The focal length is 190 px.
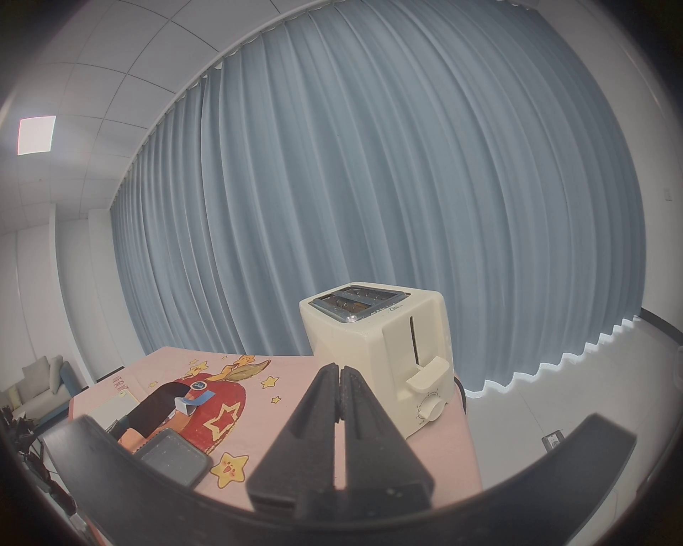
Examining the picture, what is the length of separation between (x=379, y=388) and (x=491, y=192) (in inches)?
36.73

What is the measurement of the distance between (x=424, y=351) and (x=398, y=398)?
55 mm

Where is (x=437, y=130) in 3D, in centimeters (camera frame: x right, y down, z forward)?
(42.7, -64.0, 64.7)

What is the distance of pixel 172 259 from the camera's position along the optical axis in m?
1.242

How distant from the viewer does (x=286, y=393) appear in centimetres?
30.0

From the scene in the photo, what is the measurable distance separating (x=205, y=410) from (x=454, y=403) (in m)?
0.438

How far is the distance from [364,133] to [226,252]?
102.2cm

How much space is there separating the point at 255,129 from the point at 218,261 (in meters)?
0.830

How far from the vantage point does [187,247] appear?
1.153 meters

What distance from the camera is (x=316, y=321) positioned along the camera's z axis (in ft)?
0.756

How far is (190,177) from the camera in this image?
1.028m

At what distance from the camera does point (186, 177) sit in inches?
40.86

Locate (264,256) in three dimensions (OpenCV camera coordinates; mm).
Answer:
(-460, -96, 1039)

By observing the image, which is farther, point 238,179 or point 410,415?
point 238,179

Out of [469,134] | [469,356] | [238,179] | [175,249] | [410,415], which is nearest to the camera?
[410,415]

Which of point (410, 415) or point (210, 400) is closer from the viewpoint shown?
point (410, 415)

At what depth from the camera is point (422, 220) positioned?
764 mm

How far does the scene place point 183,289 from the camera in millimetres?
1286

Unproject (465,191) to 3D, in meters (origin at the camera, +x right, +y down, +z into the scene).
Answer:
(0.533, -0.352, 0.670)

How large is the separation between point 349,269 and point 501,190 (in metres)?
0.793

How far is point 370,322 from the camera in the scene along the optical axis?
16.9 centimetres

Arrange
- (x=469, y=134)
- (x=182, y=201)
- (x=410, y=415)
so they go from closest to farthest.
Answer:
1. (x=410, y=415)
2. (x=469, y=134)
3. (x=182, y=201)

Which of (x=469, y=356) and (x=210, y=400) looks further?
(x=469, y=356)
